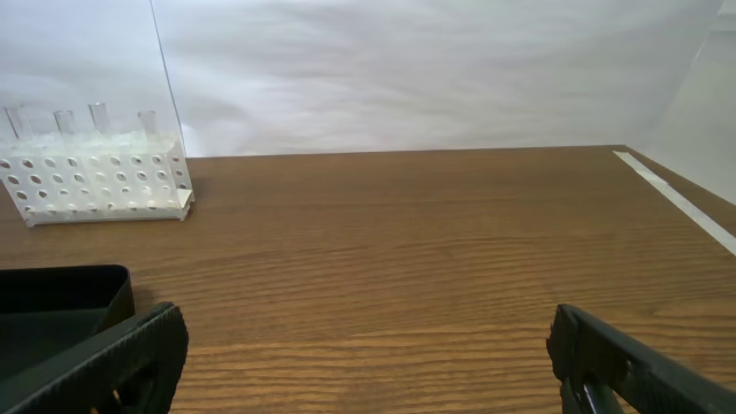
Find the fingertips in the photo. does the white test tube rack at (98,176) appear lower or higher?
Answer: In the photo, the white test tube rack at (98,176) appears higher than the fingertips.
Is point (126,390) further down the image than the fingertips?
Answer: Yes.
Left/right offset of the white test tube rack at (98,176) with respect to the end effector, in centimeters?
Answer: Estimate: 31.7 centimeters left.
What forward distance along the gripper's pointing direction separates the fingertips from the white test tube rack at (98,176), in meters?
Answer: I'd say 0.277 meters.
